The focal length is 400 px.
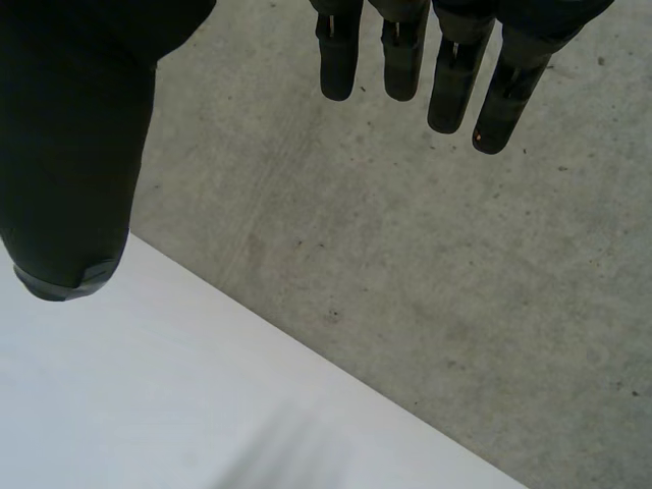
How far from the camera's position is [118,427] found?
0.368m

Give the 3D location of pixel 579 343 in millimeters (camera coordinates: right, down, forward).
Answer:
(381, 152, 590)

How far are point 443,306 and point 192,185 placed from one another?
0.493 metres

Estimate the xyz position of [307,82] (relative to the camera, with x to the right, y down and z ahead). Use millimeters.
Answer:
(-26, -268, 674)

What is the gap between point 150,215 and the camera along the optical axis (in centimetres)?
77.5

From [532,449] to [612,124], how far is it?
49.8 centimetres

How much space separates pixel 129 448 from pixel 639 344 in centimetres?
66.3

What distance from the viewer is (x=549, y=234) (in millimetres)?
591

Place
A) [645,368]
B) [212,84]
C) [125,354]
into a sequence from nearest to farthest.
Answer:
[125,354], [645,368], [212,84]

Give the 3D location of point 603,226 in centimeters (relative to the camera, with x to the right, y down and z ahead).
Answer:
(40.5, -2.1, 57.2)

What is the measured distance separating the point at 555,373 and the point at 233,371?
1.560 feet

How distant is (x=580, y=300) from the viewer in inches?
23.08

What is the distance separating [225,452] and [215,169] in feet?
1.590

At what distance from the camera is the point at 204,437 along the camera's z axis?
0.408 metres

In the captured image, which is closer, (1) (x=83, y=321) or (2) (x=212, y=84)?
(1) (x=83, y=321)

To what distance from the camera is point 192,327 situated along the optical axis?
0.583 m

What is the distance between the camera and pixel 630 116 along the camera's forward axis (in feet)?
1.822

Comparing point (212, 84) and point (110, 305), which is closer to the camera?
point (110, 305)

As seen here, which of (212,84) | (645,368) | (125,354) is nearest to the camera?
(125,354)

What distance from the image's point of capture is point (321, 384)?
61.2cm

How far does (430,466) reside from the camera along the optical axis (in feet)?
1.846

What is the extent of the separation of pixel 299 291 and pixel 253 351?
0.142m

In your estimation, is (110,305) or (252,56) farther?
(252,56)
